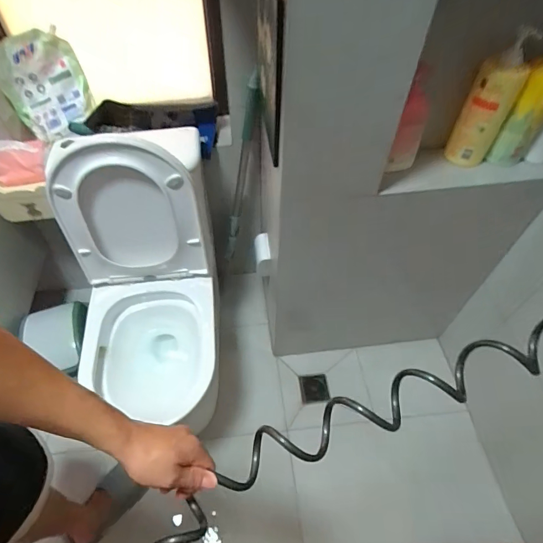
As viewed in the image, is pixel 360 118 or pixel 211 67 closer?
pixel 360 118

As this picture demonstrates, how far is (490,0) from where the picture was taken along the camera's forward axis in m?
0.639

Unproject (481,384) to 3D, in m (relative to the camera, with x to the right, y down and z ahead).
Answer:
(0.637, 0.342, 1.208)

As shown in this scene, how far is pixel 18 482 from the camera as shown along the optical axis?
69.3cm

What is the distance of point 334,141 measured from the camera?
840mm

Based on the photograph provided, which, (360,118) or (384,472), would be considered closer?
(360,118)

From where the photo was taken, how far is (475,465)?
1.189 m

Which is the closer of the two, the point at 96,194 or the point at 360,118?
the point at 360,118

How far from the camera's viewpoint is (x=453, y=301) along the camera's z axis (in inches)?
46.09

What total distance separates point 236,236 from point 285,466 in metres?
0.790

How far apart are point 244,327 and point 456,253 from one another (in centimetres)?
76.5

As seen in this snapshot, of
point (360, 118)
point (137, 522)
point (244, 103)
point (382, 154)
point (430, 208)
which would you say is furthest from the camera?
point (137, 522)

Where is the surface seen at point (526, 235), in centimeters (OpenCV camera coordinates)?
(68.9, -10.0, 107.4)

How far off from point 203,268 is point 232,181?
287 mm

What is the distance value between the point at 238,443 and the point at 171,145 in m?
0.990

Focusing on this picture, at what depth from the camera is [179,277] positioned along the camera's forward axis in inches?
44.24

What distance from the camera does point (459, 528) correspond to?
111.5 cm

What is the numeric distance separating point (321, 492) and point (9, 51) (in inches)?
60.28

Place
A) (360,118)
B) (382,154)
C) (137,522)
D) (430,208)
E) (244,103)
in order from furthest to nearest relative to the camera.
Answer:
1. (137,522)
2. (244,103)
3. (430,208)
4. (382,154)
5. (360,118)

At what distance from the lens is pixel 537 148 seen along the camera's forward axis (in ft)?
2.995

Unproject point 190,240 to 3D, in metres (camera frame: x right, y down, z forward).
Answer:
(-0.223, -0.086, 1.018)

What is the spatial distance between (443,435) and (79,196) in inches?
50.42

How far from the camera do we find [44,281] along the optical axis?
1416 mm
